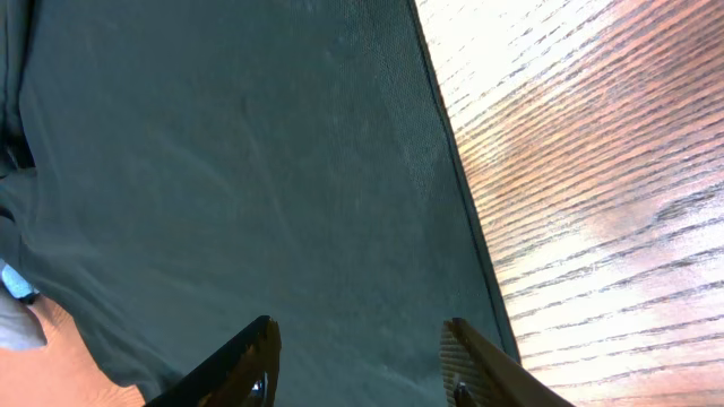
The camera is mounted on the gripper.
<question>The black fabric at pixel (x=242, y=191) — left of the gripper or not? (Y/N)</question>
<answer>Y</answer>
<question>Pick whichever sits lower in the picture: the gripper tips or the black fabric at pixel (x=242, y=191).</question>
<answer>the gripper tips</answer>
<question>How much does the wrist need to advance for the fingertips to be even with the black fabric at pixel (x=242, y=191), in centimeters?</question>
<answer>13.4 centimeters</answer>
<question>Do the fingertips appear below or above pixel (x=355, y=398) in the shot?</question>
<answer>above</answer>
